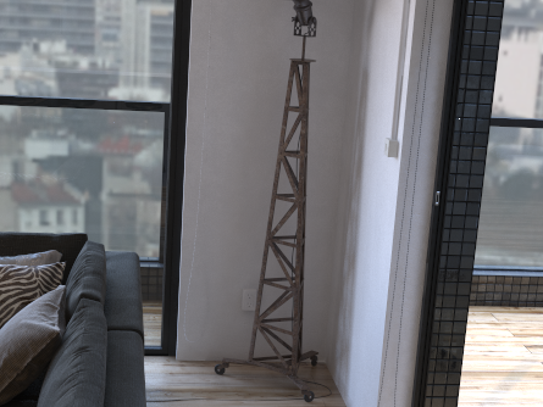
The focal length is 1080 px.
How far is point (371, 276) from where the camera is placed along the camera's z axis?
416 cm

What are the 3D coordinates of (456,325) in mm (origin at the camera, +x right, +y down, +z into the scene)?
(683, 452, 3976)

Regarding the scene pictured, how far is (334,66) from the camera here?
470 cm

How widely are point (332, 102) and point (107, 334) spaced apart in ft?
5.61

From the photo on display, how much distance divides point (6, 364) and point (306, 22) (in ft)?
6.12

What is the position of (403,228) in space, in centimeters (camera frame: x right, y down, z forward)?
(47, 9, 386)

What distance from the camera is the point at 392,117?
386cm

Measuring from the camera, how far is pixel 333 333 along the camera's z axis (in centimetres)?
483

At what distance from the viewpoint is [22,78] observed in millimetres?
4620

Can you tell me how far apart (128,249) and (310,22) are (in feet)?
4.32

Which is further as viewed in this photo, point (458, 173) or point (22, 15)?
point (22, 15)

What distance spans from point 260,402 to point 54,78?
163 centimetres

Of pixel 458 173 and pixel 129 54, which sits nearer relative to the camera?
pixel 458 173

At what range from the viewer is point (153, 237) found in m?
4.85

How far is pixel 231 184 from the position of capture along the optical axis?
15.6 feet

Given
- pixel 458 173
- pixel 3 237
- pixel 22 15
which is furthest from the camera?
pixel 22 15

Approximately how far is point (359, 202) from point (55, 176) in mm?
1345

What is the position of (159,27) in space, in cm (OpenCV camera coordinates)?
(-48, -75, 465)

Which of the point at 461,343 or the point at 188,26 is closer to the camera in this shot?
the point at 461,343

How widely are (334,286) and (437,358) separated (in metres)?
0.93

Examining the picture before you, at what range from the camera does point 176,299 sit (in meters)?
4.89

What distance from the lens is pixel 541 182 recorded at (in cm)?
613

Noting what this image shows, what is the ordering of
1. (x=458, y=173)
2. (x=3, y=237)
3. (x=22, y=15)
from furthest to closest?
(x=22, y=15) > (x=3, y=237) > (x=458, y=173)
